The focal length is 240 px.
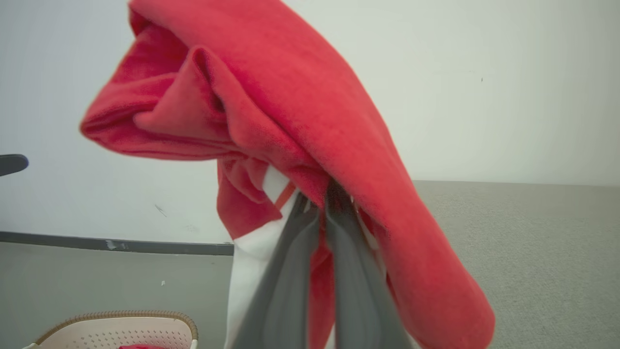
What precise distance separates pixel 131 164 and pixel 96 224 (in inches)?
11.26

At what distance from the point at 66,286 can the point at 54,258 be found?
15.4 centimetres

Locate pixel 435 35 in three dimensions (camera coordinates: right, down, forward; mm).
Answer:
(250, -276, 479)

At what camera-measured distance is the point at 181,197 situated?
68.2 cm

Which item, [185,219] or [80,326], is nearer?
[80,326]

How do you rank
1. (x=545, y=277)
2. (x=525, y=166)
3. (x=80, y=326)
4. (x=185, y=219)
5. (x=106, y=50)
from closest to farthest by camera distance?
(x=545, y=277), (x=80, y=326), (x=106, y=50), (x=525, y=166), (x=185, y=219)

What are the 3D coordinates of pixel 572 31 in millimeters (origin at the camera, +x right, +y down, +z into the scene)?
(534, -289, 461)

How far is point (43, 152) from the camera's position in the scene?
2.025 ft

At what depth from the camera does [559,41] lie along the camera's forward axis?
1.549ft

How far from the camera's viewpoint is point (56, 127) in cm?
58.5

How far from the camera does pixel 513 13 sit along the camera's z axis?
454mm

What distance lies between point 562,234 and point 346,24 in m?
0.524

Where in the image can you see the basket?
(116,327)

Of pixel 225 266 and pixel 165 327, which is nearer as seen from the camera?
pixel 165 327

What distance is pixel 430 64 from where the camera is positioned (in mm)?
506

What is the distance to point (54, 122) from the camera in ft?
1.901

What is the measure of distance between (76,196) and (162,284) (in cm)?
36.8

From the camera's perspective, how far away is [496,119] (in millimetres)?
553
